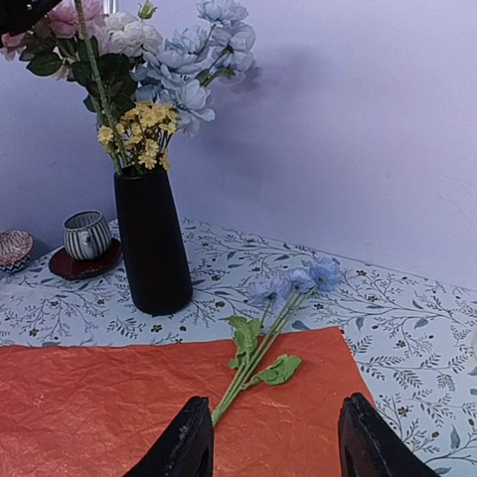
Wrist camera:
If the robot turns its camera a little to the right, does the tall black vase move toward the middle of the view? no
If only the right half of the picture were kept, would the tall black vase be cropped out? yes
